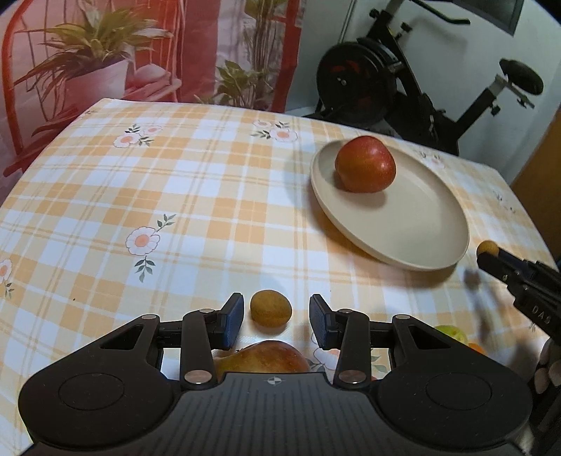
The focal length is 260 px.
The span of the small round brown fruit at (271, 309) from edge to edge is three centimetres.
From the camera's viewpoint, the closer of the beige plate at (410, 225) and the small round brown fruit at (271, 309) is the small round brown fruit.
